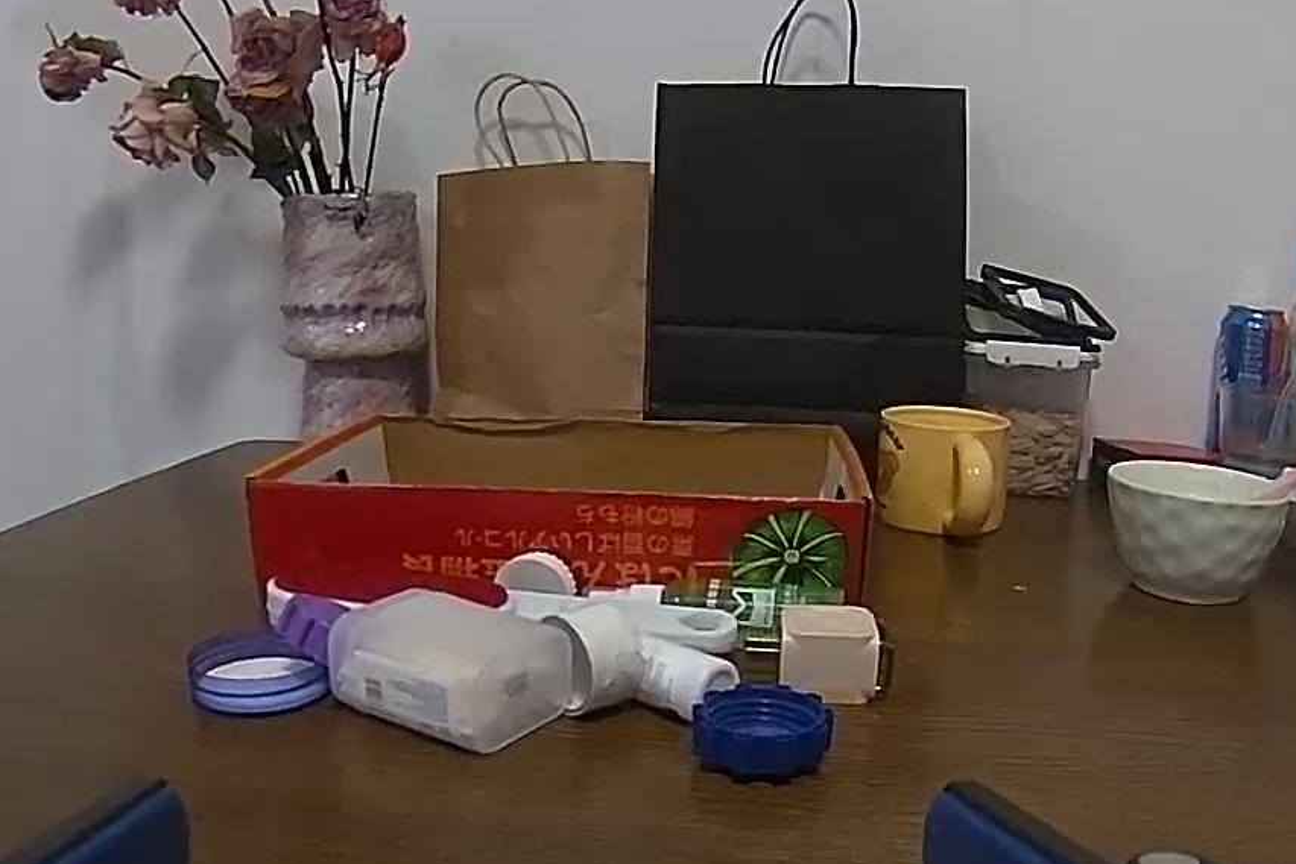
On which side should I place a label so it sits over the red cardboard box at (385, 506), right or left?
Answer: left
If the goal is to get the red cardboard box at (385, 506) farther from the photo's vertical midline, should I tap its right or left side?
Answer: right
